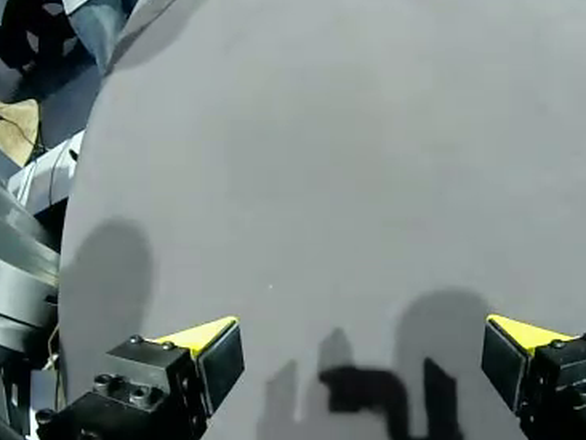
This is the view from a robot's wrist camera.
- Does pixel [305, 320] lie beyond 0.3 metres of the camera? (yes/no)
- no
